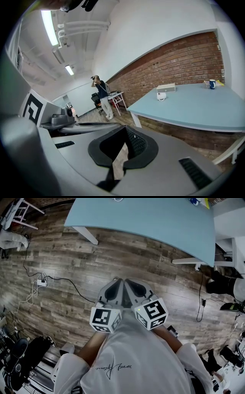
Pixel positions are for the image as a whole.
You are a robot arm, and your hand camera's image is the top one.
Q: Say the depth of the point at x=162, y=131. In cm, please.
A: 88.7
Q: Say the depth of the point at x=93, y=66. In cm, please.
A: 325.5
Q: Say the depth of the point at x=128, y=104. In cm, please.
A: 217.1
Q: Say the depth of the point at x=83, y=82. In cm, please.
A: 370.7
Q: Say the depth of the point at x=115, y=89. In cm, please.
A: 246.3
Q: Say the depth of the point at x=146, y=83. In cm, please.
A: 120.5
